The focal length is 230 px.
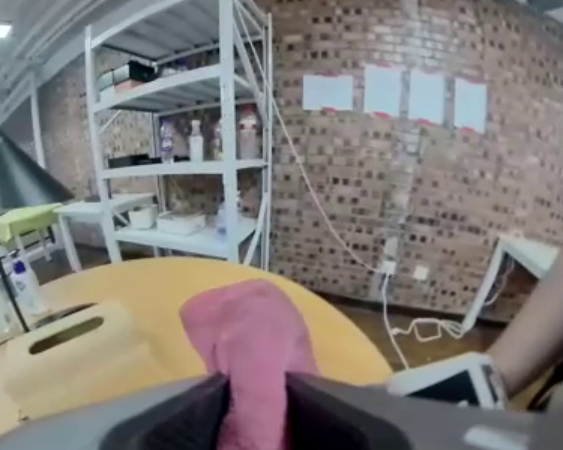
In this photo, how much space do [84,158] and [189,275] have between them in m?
2.271

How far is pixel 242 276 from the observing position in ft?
1.919

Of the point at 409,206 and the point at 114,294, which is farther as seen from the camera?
the point at 409,206

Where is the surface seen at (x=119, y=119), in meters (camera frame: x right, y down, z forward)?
(-1.350, -0.982, 1.610)

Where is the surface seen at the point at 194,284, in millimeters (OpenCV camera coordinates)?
(-220, 149, 533)

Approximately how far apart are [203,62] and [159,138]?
0.637 meters

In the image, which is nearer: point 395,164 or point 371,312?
point 395,164

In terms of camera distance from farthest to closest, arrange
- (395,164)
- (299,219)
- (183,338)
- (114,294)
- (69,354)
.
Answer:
1. (299,219)
2. (395,164)
3. (114,294)
4. (183,338)
5. (69,354)

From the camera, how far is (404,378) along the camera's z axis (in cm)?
12.0

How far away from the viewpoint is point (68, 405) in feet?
0.562

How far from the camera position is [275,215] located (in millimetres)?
1522

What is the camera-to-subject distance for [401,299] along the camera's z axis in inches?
57.92

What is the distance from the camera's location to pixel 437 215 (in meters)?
1.293

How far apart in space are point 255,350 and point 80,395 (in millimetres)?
349

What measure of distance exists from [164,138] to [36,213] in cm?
152.4

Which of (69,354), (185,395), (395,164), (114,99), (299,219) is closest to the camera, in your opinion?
(185,395)

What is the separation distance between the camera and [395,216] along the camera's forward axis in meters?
1.357

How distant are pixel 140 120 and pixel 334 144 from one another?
149.6cm

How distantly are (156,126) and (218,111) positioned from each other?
0.527 meters

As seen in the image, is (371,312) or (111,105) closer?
(111,105)

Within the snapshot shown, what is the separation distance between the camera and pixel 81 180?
73.41 inches

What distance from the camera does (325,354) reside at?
0.353m

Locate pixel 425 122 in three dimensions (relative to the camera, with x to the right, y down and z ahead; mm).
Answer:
(817, -592, 1180)
